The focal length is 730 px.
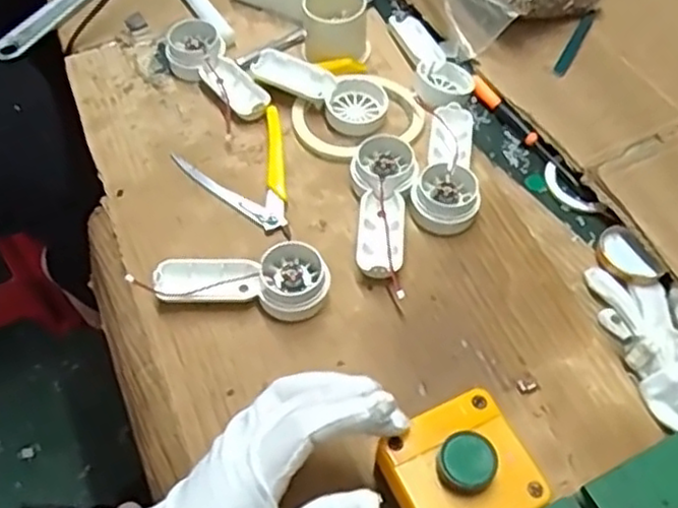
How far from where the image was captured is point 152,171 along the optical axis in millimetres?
547

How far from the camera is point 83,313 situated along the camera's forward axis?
3.734 feet

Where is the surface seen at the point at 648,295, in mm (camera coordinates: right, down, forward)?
(208, 28, 491)

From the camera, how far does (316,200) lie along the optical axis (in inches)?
21.07

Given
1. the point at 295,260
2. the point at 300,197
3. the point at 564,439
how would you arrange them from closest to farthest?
the point at 564,439
the point at 295,260
the point at 300,197

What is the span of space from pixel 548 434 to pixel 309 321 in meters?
0.163

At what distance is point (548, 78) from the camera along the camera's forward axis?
0.605 m

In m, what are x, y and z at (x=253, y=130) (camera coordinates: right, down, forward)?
(-0.067, -0.097, 0.569)

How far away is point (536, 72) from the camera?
60.7 centimetres

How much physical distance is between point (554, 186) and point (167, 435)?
331 mm

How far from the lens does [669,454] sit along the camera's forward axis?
0.376 metres

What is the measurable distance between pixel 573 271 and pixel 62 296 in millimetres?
865

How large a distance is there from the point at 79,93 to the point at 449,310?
345 millimetres

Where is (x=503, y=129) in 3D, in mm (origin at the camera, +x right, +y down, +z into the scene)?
(132, -99, 582)

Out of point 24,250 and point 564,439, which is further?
point 24,250

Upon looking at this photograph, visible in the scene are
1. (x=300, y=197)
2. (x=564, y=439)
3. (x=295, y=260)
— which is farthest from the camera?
(x=300, y=197)

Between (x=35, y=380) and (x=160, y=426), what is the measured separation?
0.840m

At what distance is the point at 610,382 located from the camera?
45.6 cm

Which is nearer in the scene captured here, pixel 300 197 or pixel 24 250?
pixel 300 197

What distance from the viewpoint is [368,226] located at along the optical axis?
1.660ft

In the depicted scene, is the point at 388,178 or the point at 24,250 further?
the point at 24,250

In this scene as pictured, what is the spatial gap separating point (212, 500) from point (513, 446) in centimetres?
15.4

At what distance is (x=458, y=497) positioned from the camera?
1.181 feet
